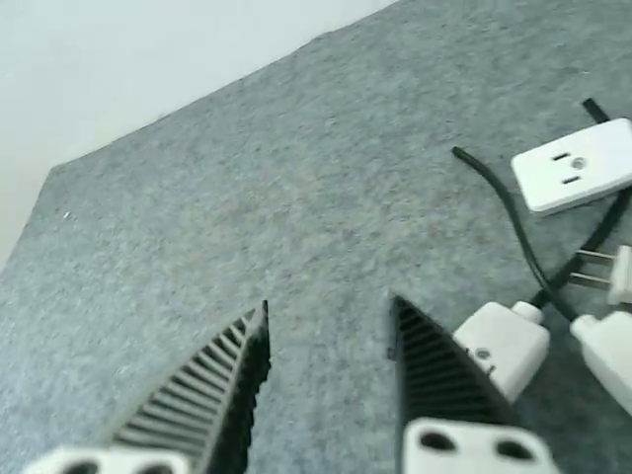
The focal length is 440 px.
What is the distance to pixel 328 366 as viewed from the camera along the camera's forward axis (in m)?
0.229

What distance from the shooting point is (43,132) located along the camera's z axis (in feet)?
1.680

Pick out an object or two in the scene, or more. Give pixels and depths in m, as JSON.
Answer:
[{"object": "white socket block", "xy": [506, 342], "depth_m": 0.174}, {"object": "two-prong plug", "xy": [607, 281], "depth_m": 0.185}, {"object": "white outlet socket", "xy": [573, 167], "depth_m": 0.199}]

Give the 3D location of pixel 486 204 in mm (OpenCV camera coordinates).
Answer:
(91, -17, 235)

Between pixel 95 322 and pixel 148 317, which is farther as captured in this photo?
pixel 95 322

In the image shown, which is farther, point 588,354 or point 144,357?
point 144,357

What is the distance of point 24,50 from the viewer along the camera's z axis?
0.435m

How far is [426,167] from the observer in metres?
0.270

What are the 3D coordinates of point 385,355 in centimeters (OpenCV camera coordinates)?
(3.5, 5.8, 21.7)

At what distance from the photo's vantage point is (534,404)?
0.577 ft

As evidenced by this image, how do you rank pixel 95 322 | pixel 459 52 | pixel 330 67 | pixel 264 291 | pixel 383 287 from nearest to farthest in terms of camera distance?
1. pixel 383 287
2. pixel 264 291
3. pixel 459 52
4. pixel 95 322
5. pixel 330 67

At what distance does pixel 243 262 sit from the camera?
30.4 cm

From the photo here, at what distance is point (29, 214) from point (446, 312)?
23.84 inches

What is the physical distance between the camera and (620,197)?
200 mm

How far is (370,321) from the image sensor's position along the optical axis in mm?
231

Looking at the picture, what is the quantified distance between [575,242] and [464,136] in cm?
9.6

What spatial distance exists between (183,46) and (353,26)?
0.542 ft

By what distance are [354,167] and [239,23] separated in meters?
0.214
